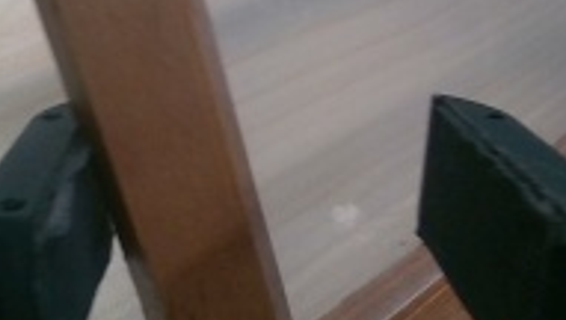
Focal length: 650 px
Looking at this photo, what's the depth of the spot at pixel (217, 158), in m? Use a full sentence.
The spot at pixel (217, 158) is at a depth of 0.090 m.
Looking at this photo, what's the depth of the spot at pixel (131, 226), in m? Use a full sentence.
The spot at pixel (131, 226) is at a depth of 0.084 m.
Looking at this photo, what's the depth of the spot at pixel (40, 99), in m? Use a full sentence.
The spot at pixel (40, 99) is at a depth of 0.184 m.
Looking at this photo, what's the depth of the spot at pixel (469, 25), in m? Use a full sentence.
The spot at pixel (469, 25) is at a depth of 0.276 m.
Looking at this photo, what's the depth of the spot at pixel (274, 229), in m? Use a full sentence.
The spot at pixel (274, 229) is at a depth of 0.195 m.
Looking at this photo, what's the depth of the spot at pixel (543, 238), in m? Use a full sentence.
The spot at pixel (543, 238) is at a depth of 0.075 m.
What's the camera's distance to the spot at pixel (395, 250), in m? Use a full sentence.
The photo places the spot at pixel (395, 250) at a depth of 0.207 m.
